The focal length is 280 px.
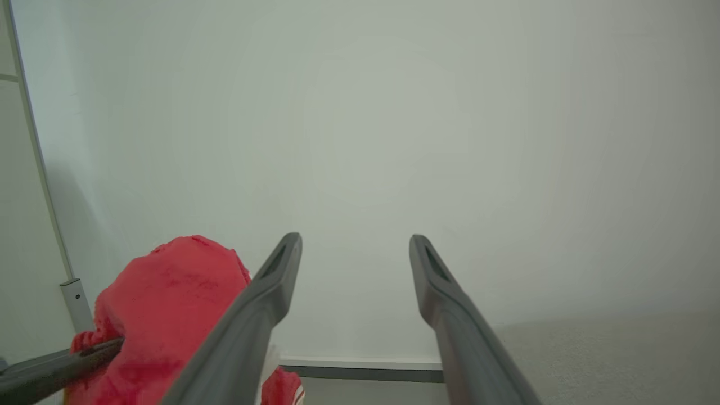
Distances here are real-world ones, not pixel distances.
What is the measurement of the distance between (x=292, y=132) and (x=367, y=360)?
0.655 meters

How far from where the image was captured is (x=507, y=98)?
58.2 cm

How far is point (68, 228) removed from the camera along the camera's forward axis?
2.779 feet

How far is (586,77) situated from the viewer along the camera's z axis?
0.547 meters

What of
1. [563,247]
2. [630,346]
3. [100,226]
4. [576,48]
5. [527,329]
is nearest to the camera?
[630,346]

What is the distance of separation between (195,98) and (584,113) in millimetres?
897

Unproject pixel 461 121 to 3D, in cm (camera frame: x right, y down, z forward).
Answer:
(22.6, -22.8, 60.8)

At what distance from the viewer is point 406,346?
0.776 m

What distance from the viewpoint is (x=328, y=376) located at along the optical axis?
825 millimetres

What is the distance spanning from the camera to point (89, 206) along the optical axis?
0.815 meters

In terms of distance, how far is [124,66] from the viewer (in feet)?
2.233

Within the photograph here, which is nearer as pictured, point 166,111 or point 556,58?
point 556,58

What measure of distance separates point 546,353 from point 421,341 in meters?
0.434

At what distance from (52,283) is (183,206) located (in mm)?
377

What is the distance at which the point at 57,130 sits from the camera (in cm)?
75.7

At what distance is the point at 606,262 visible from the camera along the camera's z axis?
63.6 centimetres

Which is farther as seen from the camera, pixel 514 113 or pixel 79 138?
pixel 79 138

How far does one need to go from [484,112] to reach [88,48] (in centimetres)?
101.1

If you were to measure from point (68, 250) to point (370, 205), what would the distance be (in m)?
0.833

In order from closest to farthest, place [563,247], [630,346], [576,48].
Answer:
1. [630,346]
2. [576,48]
3. [563,247]

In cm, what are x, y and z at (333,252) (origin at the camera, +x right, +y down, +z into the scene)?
(-7.0, 7.6, 73.5)

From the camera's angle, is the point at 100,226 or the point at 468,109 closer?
the point at 468,109

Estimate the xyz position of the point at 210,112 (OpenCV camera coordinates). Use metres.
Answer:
(-0.373, -0.280, 0.685)
